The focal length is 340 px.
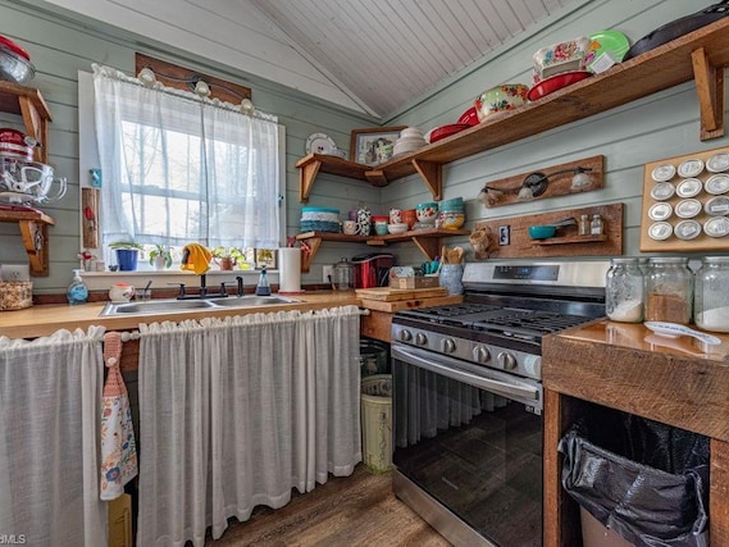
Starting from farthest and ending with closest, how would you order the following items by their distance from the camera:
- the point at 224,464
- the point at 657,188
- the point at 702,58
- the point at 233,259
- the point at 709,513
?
the point at 233,259 → the point at 224,464 → the point at 657,188 → the point at 702,58 → the point at 709,513

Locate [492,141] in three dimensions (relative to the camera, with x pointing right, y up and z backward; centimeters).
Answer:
(70, 72, -181)

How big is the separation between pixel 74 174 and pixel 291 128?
123 centimetres

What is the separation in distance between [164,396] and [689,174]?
81.6 inches

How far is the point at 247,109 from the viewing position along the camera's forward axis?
7.12 feet

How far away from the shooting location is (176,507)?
1.31 metres

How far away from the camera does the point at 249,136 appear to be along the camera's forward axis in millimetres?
2181

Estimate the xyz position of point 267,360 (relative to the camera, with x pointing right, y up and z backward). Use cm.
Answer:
(-43, -39, -152)

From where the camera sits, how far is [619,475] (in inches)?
33.0

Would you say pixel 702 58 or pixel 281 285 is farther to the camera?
pixel 281 285

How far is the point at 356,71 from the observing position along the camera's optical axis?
2.41m

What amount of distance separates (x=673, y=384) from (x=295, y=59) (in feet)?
8.79

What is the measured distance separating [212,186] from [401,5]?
1.48 metres

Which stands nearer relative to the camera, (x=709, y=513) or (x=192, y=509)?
(x=709, y=513)

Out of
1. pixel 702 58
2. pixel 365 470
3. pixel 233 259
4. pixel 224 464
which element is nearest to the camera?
pixel 702 58

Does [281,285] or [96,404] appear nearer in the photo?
[96,404]

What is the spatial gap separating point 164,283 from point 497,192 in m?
1.93

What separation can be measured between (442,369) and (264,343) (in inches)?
30.6

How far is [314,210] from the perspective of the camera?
2293 mm

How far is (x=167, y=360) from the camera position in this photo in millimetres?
1310

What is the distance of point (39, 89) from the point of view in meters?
1.67

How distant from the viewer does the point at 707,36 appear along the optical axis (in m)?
0.99

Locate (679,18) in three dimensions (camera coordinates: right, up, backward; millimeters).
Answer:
(1141, 921, -1178)
